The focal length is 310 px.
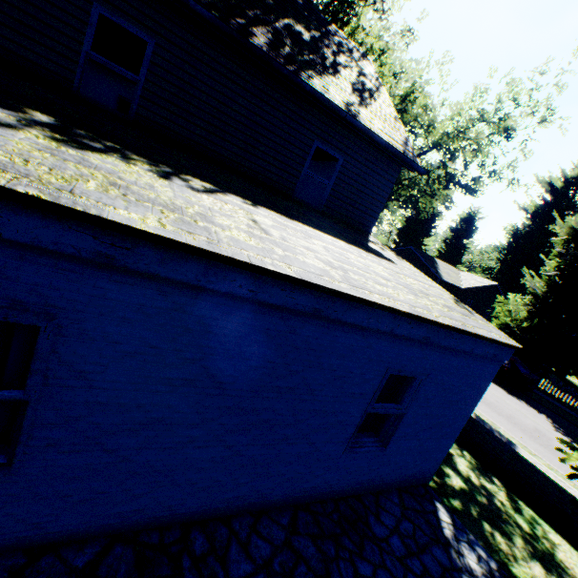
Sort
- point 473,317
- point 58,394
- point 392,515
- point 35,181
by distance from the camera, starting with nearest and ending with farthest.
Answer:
point 35,181 < point 58,394 < point 392,515 < point 473,317

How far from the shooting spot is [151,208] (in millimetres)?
2700

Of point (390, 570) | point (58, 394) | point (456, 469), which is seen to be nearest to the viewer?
point (58, 394)

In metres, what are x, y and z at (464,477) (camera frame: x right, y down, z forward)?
(4.19, 4.50, 7.41)

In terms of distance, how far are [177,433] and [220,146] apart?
6.10 metres

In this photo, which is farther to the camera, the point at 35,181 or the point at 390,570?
the point at 390,570

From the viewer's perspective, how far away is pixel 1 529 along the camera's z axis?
113 inches

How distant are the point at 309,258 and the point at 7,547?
4.23 m

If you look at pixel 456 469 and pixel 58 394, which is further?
pixel 456 469

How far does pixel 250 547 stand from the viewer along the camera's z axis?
3938 millimetres

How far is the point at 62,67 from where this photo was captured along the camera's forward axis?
5.38 metres

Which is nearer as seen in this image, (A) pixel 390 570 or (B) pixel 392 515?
(A) pixel 390 570

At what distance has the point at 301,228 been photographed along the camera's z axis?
526cm

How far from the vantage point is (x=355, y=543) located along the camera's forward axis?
15.1ft

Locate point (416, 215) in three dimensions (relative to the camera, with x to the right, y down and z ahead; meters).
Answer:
(19.37, -11.28, 46.37)

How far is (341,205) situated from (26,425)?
8.26m

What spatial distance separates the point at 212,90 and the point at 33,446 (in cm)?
686

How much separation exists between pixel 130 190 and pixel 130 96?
47.9ft

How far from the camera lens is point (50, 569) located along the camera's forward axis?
2982mm

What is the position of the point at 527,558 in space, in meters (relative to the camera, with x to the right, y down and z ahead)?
(4.42, 4.98, 5.77)

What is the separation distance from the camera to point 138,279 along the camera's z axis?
2.54m

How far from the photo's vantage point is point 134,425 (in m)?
3.05

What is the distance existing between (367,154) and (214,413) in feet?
26.4
